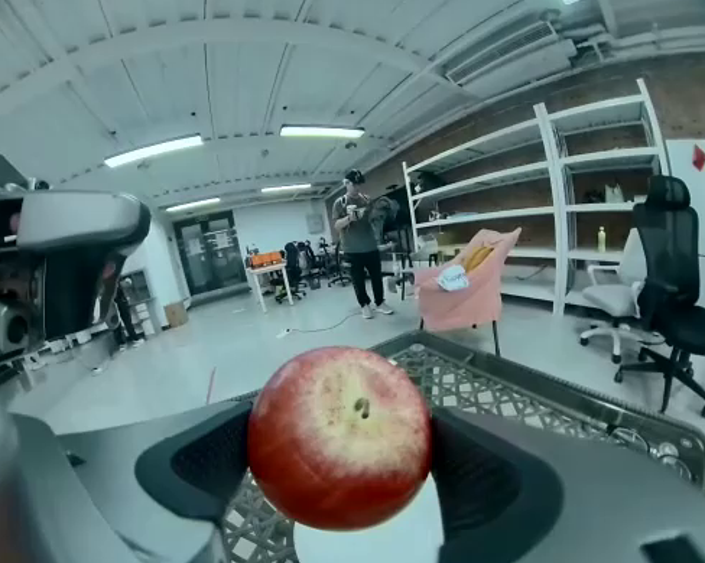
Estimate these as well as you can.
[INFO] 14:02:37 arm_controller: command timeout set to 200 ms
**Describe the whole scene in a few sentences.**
This is a large indoor workspace with a pale floor, a high white ceiling and white shelving along a brick wall. A person in a dark top and dark trousers stands in the middle of the room, near a pink chair with some items on it. In the foreground, a gripper holds a piece of fruit over a dark container with a lattice pattern.

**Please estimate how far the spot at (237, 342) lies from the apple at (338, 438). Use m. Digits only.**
2.62

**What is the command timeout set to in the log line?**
200 ms

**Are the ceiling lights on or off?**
The ceiling lights are on.

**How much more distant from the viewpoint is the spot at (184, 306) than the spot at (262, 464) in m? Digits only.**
3.46

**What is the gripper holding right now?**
The gripper is holding a red apple with a pale yellow patch around its stem.

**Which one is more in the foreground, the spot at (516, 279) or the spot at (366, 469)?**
spot at (366, 469)

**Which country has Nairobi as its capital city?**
Nairobi is the capital of Kenya.

